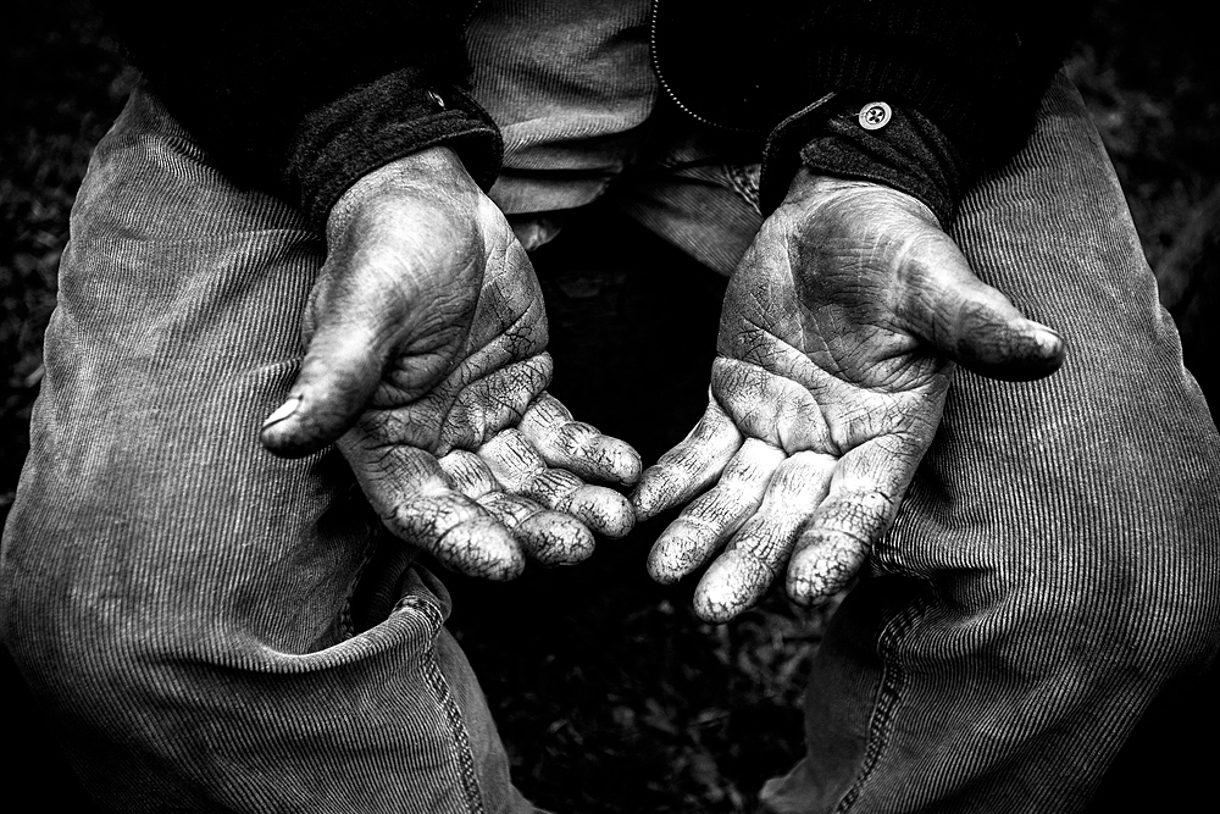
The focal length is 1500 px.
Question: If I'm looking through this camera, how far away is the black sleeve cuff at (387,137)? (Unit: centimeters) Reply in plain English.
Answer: Somewhere near 67.7 centimetres.

